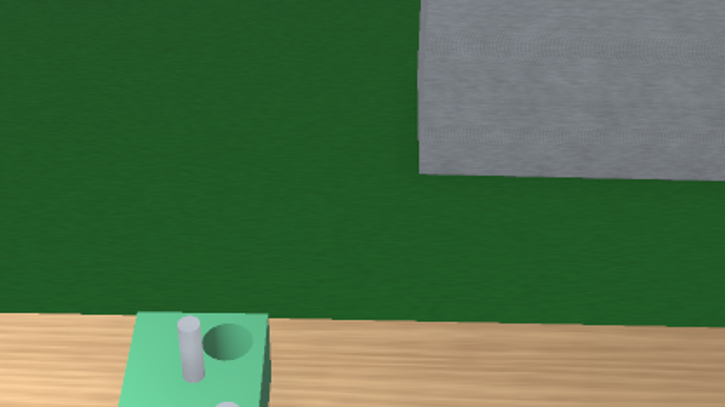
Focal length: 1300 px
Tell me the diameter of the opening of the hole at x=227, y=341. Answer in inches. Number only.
1.7

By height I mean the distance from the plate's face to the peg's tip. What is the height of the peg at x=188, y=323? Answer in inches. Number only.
2.3

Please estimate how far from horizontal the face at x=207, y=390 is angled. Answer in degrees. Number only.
1

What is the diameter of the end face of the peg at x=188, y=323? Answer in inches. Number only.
0.7

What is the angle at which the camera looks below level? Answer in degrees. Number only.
41

